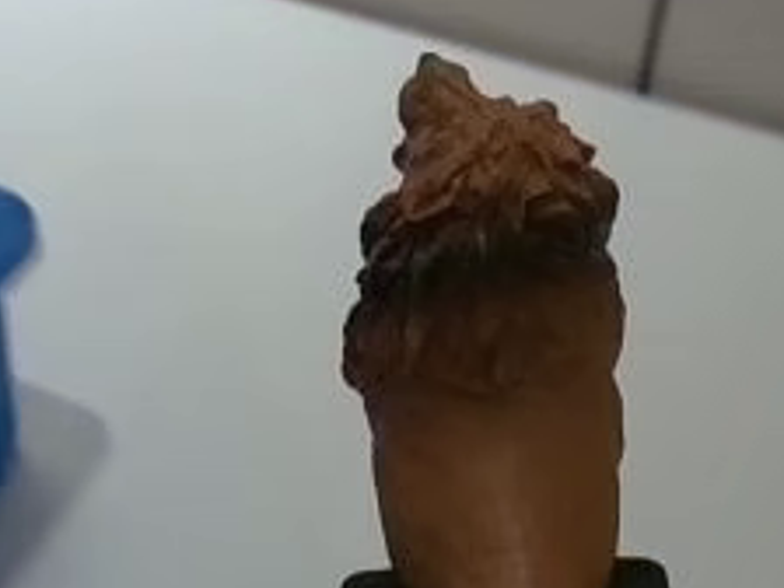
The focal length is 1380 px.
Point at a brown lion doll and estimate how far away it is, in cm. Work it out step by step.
Position in the image: (484, 404)
Edge pixels: (372, 469), (617, 475)
Apparent span = sqrt((617 - 372)^2 + (475 - 469)^2) = 245 px
Physical span: about 3.0 cm
Depth = focal length * physical span / apparent span = 1380 * 3.0 / 245 = 16.9 cm
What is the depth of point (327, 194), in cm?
43.7
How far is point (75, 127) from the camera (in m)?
0.451
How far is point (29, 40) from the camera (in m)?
0.490
